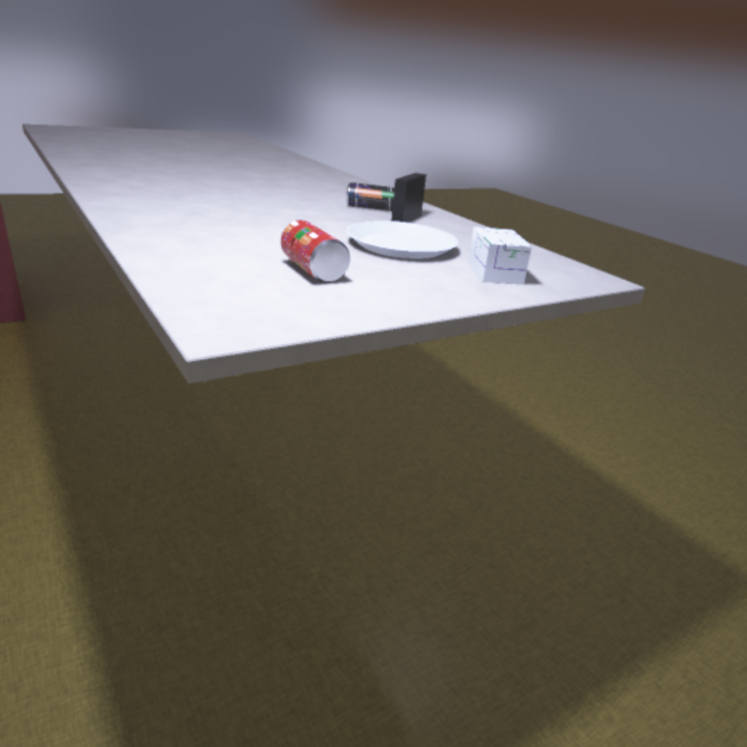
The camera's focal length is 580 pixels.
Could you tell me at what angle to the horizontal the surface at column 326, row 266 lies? around 90 degrees
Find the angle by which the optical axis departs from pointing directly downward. around 63 degrees
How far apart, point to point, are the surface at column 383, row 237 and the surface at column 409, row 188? around 0.158 m
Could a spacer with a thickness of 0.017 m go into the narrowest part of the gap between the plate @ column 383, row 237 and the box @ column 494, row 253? yes
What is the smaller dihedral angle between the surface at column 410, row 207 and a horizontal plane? around 89 degrees
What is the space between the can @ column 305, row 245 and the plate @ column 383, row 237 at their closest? around 0.093 m
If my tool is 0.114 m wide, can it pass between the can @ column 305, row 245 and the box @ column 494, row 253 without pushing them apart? yes
